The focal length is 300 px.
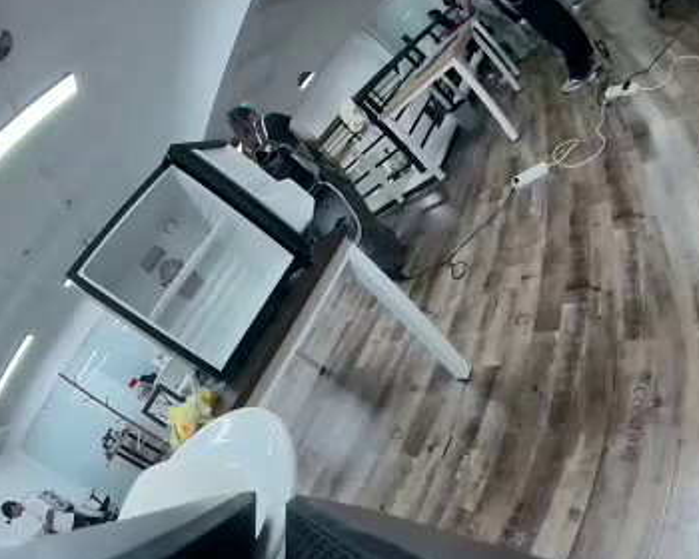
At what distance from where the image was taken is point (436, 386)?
4.093ft

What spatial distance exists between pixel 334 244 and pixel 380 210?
2.576 m

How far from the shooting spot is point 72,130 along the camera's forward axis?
6.711 ft

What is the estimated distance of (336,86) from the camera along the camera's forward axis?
3.657 metres

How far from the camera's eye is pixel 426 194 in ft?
9.192

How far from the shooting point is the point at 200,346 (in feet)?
2.735

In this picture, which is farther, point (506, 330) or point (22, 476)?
point (22, 476)

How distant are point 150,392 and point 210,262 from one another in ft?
1.550

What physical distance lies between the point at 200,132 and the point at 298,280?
3.325m

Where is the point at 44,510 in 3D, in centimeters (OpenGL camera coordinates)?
(-311.7, -228.1, -150.7)

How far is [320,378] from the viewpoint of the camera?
6.472ft

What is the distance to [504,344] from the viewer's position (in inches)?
45.66

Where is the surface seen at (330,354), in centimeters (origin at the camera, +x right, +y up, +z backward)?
(-12.6, -52.6, -210.3)

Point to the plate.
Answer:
[210,460]

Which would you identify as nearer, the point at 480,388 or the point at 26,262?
the point at 480,388

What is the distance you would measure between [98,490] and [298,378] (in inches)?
138.87

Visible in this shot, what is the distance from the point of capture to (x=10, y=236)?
1988mm

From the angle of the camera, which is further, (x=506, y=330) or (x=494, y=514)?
(x=506, y=330)
